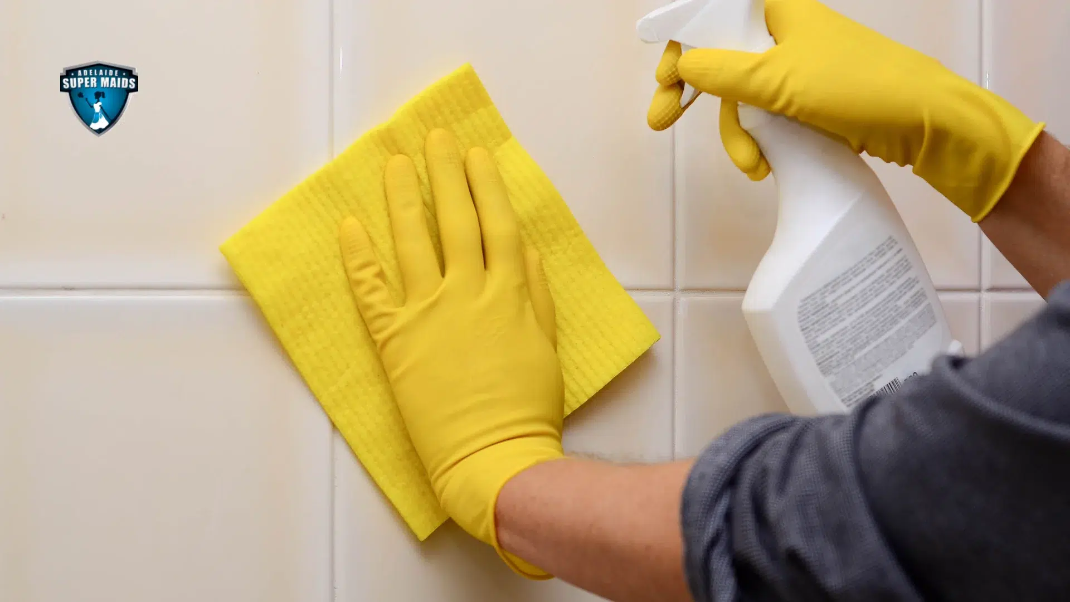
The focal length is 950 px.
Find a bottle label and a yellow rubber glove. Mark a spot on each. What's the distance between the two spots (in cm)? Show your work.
Bottle label: at (868, 324), depth ≈ 53.7 cm
Yellow rubber glove: at (462, 332), depth ≈ 54.7 cm
Gap across the image ≈ 23.0 cm
Depth gap = 54.7 - 53.7 = 1.0 cm
Straight-line distance = sqrt(gap across the image^2 + depth gap^2) = sqrt(23.0^2 + 1.0^2) = 23.0 cm
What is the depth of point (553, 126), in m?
0.597
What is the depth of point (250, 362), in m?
0.558
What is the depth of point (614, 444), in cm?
60.3
